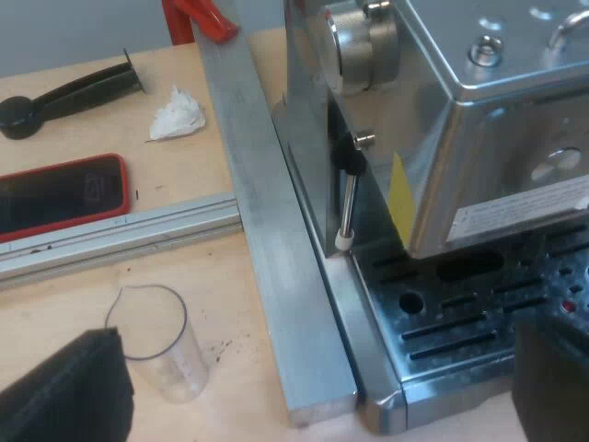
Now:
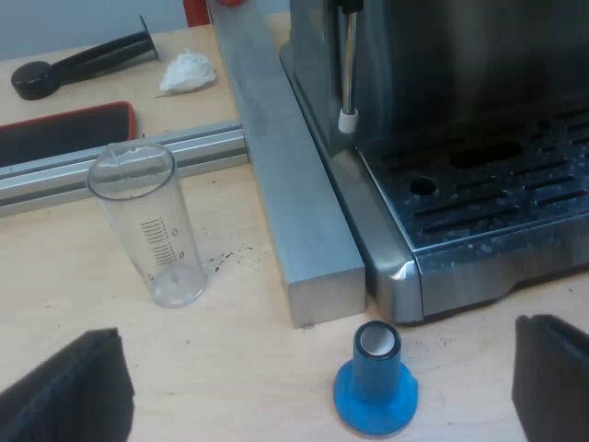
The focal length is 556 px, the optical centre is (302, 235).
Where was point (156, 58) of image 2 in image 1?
[141, 89]
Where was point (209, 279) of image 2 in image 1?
[211, 371]
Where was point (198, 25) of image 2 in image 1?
[182, 43]
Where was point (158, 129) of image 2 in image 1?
[151, 184]
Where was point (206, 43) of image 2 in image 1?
[192, 69]
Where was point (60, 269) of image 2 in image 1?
hidden
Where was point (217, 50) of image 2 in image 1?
[205, 80]
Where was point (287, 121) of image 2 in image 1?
[282, 210]
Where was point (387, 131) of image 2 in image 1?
[379, 236]
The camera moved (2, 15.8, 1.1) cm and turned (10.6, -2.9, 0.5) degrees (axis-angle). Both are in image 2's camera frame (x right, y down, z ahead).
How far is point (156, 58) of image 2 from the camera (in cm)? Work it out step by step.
In image 1: (141, 89)
Lens distortion: small
Without the rotation = (141, 89) rotated by (-10.6, 2.9, -0.5) degrees = (175, 197)
Disparity in y = 197 - 58 = 139 px
Pixels from centre = 197 - 235 = -38 px
Depth = (focal length * move down - pixels from centre * move ahead) / disparity = (556 * 15.8 - (-38) * 1.1) / 139 = (8784.8 - (-41.8)) / 139 = 8826.6 / 139 = 63.5 cm
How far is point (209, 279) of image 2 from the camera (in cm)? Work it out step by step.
In image 1: (211, 371)
Lens distortion: small
Without the rotation = (211, 371) rotated by (-10.6, 2.9, -0.5) degrees = (236, 486)
Disparity in y = 486 - 279 = 207 px
Pixels from centre = 486 - 235 = 251 px
Depth = (focal length * move down - pixels from centre * move ahead) / disparity = (556 * 15.8 - 251 * 1.1) / 207 = (8784.8 - 276.1) / 207 = 8508.7 / 207 = 41.1 cm
